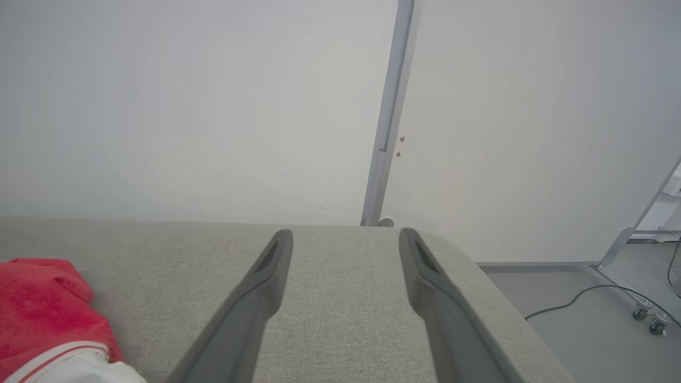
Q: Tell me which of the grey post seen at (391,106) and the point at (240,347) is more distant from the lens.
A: The grey post seen at (391,106).
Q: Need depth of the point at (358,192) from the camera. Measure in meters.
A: ~0.638 meters.
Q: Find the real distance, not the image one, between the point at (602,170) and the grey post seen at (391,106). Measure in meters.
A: ~0.741 meters.
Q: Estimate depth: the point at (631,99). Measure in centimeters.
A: ~70.0 centimeters.
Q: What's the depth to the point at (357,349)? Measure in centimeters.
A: ~25.2 centimeters.
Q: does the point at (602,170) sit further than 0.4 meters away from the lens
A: Yes.
